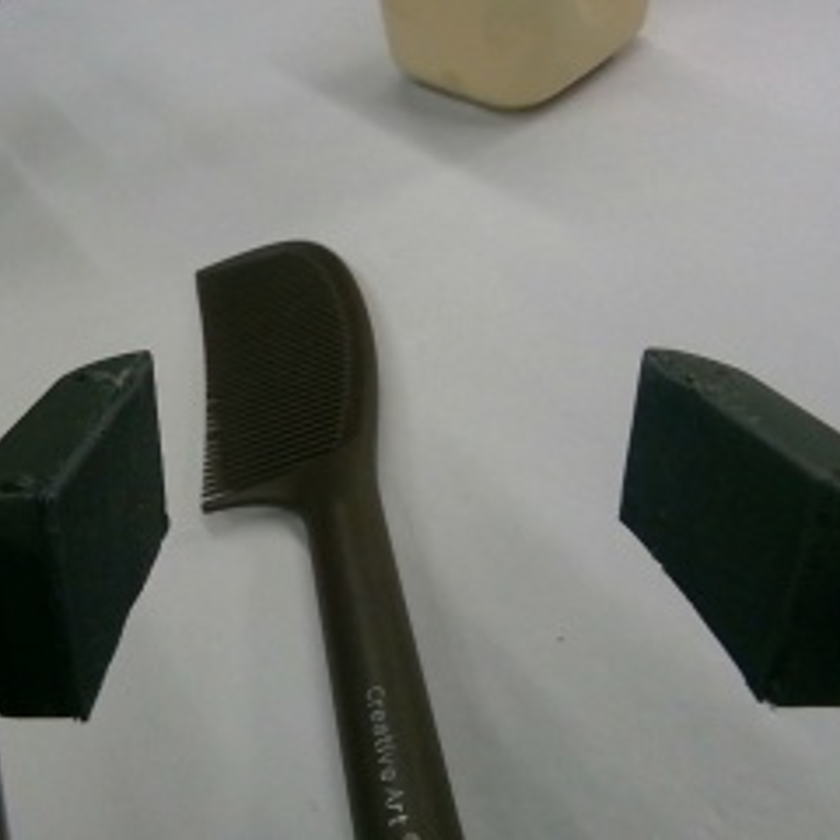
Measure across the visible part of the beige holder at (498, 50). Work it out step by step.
Real size ≈ 8.3 cm
Opposite edges: (393, 54), (614, 54)
Size in pixels = 614 - 393 = 221 px
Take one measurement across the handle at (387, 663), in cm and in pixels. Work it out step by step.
Real size ≈ 1.6 cm
Opposite edges: (335, 676), (417, 656)
Size in pixels = √((417 - 335)² + (676 - 656)²) = 84 px
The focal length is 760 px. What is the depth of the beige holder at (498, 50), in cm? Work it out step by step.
Distance = focal length · real size / size in pixels = 760 · 8.3 / 221 = 28.5 cm
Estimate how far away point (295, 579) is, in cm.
18.0
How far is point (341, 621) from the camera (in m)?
0.156
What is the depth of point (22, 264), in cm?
29.5
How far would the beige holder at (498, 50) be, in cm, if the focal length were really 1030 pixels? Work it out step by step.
Distance = focal length · real size / size in pixels = 1030 · 8.3 / 221 = 38.7 cm
